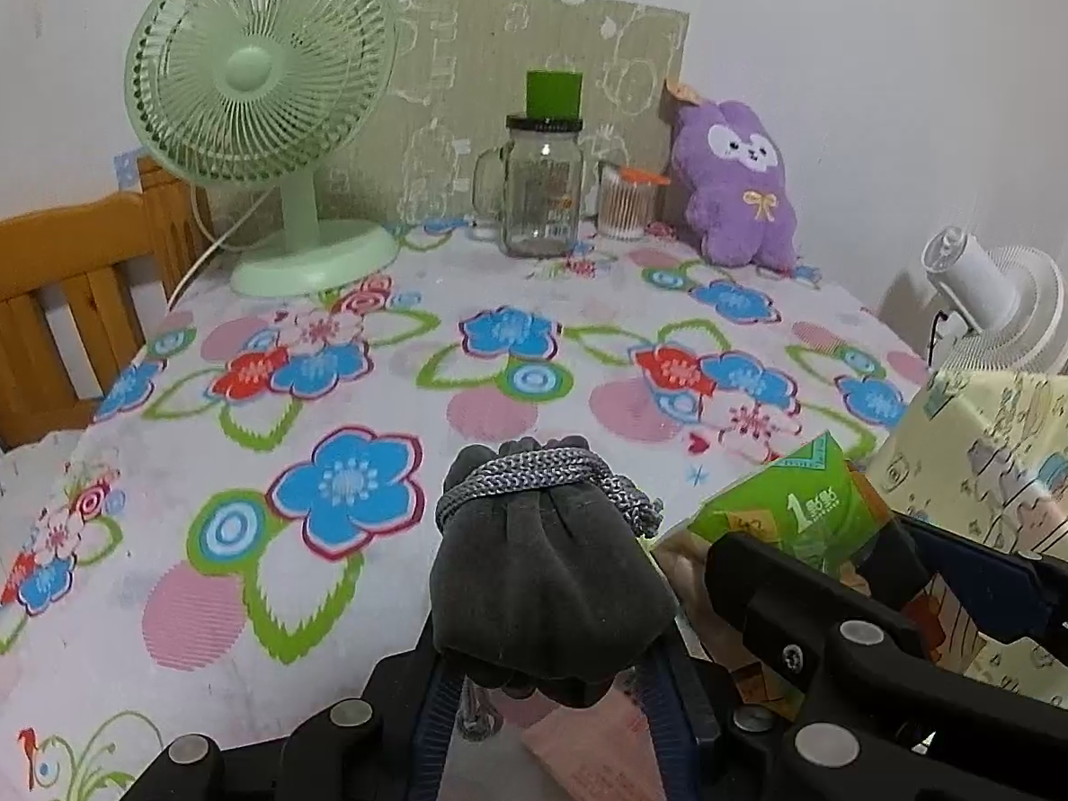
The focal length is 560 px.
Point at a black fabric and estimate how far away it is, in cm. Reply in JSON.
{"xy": [548, 595], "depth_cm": 10.1}
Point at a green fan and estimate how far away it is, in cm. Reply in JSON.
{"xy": [259, 60], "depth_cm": 26.9}
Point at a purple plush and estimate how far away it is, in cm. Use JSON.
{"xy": [723, 153], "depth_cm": 51.5}
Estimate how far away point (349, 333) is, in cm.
39.4
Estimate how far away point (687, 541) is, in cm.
12.0
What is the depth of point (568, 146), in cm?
45.6
